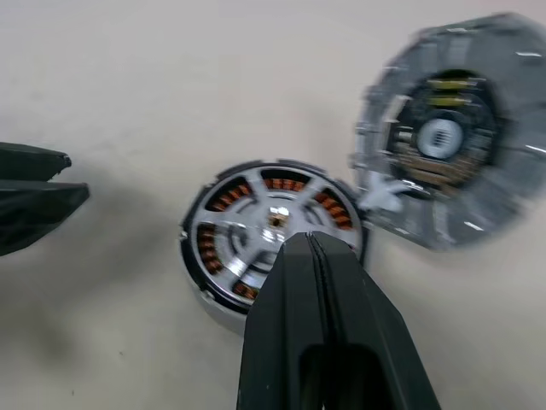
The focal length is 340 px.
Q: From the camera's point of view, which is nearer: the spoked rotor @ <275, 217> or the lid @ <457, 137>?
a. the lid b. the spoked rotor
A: a
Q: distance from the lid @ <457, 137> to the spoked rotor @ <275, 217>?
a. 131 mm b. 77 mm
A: b
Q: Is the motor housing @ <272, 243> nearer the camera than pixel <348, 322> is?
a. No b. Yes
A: a
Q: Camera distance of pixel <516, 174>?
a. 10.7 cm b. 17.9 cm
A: a
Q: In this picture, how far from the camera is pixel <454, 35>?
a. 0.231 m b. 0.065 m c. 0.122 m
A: c
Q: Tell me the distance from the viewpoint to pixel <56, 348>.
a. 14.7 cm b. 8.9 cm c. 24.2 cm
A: a
